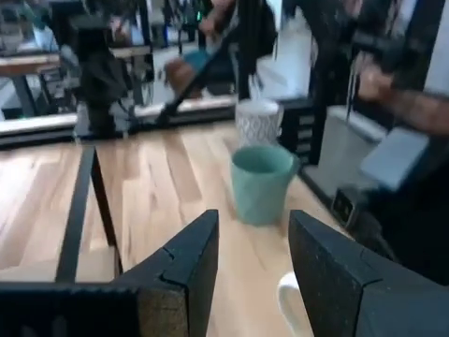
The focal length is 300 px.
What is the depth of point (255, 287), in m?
0.365
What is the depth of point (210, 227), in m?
0.088
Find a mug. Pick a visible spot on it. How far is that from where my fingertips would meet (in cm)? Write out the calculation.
Where the fingertips would meet: at (258, 224), depth ≈ 11.0 cm
Mug: at (258, 112), depth ≈ 56.1 cm
Ahead = object depth − fingertip depth = 56.1 − 11.0 = 45.1 cm
Right of the fingertips ≈ 4.3 cm
Down from the fingertips ≈ -12.7 cm
Total distance = √(ahead² + right² + down²) = √(45.1² + 4.3² + (-12.7)²) = 47.1 cm
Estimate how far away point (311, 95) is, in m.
0.861
